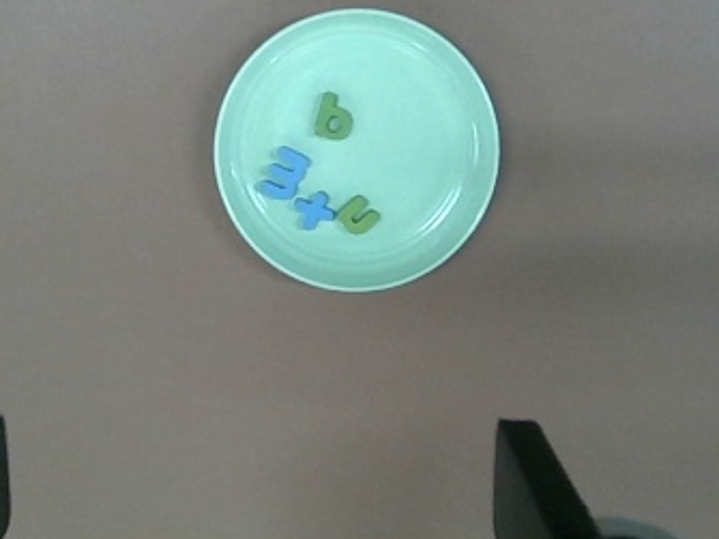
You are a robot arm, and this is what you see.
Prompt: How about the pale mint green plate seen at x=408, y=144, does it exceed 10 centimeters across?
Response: yes

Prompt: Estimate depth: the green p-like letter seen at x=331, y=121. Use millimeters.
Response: around 603 millimeters

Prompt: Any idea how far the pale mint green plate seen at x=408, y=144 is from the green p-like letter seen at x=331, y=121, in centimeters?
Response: around 5.9 centimeters

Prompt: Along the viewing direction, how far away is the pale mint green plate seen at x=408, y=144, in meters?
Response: around 0.605 meters

